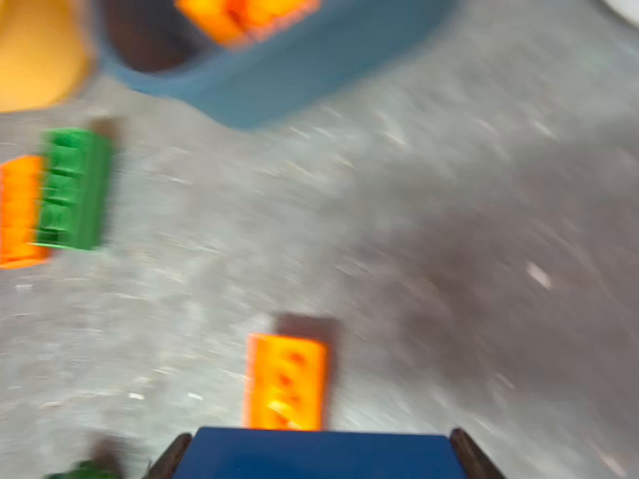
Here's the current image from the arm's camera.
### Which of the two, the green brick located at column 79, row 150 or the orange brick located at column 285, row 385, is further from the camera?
green brick

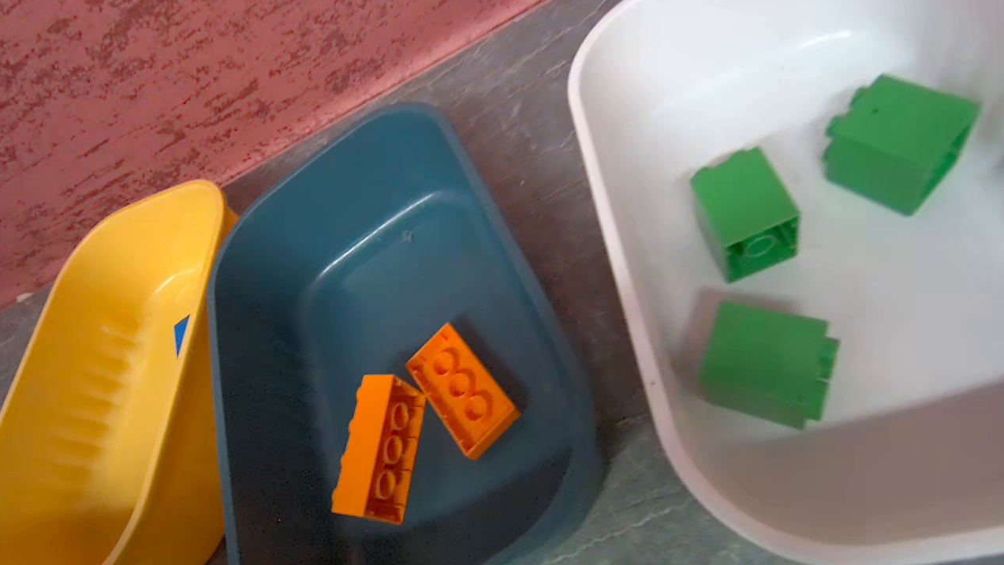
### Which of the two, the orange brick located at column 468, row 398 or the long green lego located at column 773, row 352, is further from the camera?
orange brick

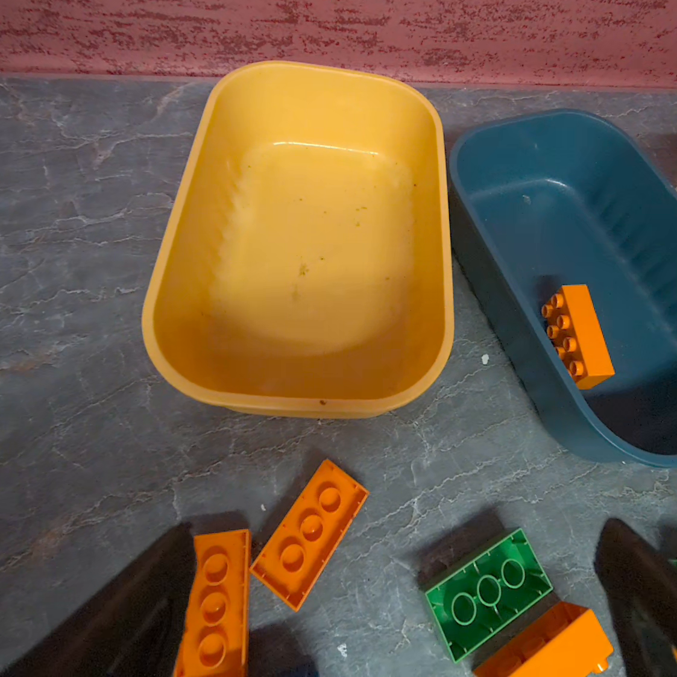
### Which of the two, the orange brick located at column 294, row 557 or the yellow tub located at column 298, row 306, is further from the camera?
yellow tub

